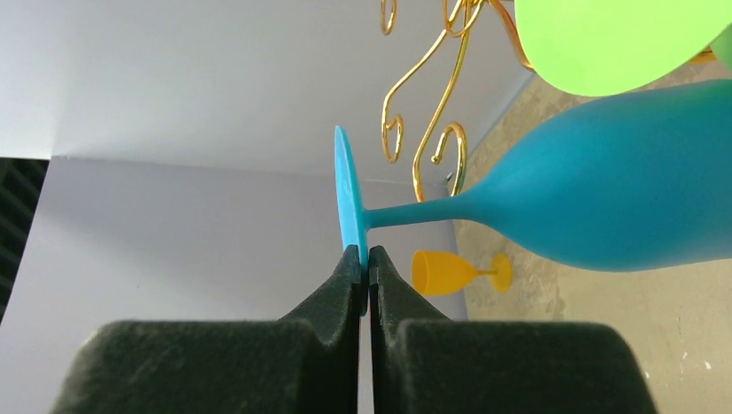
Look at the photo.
Estimate, in the real 3D scene, the distance from pixel (565, 158) to pixel (12, 54). Roughly is fine.
84 cm
I'd like the distance from the camera to pixel (597, 194). Roughly is fine.
14 cm
What's the depth to pixel (389, 169)? Roughly is fine.
95 cm
I'd like the distance from the camera to pixel (12, 54). Roughly is fine.
62 cm
whats closer to the camera pixel (565, 158) or pixel (198, 89)
Pixel (565, 158)
At what distance from the camera does pixel (548, 240) appear? Roughly is fine.
15 cm
How far is it from pixel (597, 194) over to pixel (188, 198)? Roughly is fine.
88 cm
